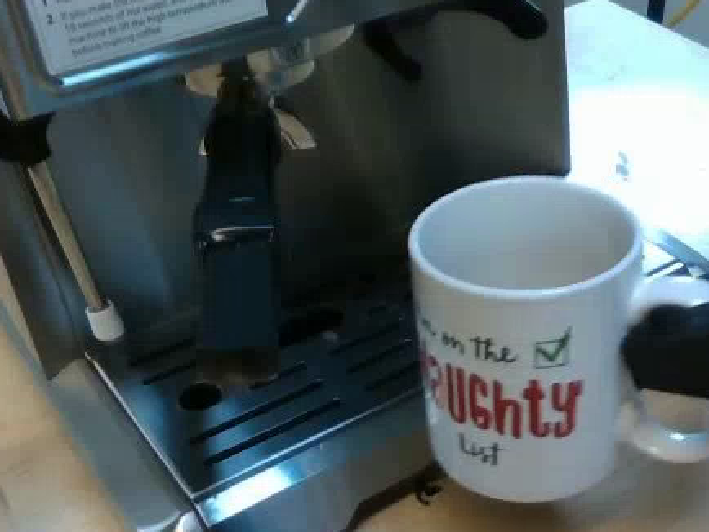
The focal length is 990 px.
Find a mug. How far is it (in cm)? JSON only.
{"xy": [507, 310], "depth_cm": 31.6}
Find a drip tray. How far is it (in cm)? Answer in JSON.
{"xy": [348, 351], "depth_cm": 47.2}
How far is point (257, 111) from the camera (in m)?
0.35
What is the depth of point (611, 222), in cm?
36.0
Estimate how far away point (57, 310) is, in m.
0.45
